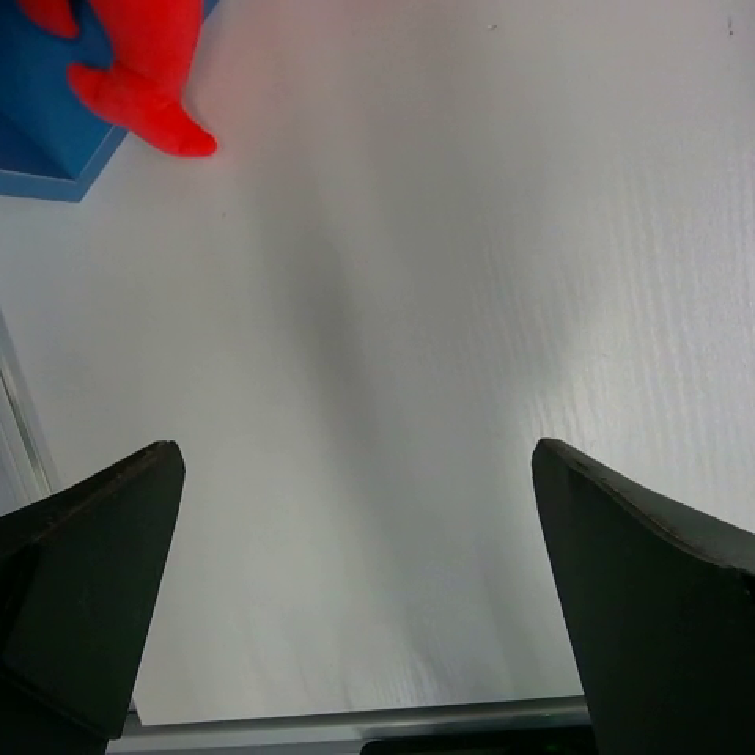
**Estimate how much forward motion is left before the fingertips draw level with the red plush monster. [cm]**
16.3

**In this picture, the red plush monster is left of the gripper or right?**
left

